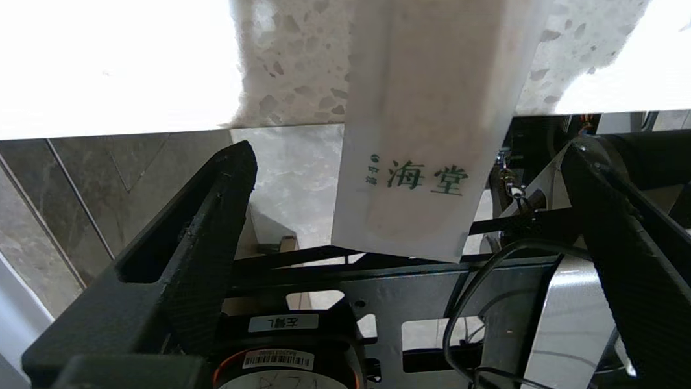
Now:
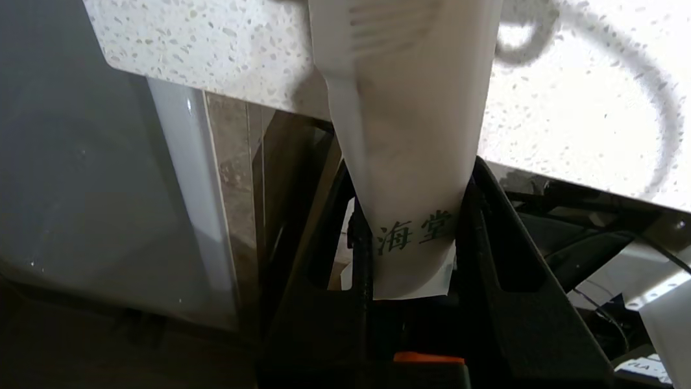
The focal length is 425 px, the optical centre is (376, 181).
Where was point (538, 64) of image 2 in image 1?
out of view
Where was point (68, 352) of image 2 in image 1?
out of view
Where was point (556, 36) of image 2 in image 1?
out of view
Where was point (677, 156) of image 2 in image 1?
out of view
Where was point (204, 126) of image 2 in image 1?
[11, 286]
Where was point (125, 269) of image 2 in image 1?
out of view
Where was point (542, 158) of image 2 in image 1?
[48, 87]
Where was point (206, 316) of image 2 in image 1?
out of view
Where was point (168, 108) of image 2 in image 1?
out of view
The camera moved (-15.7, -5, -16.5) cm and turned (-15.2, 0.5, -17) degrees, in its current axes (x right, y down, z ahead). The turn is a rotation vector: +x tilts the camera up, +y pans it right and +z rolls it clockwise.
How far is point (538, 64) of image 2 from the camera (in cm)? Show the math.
Same point in image 1: out of view, so can't triangulate
Estimated depth ≈ 20.0 cm
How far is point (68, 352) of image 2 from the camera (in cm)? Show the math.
Same point in image 1: out of view, so can't triangulate
Estimated depth ≈ 113.1 cm
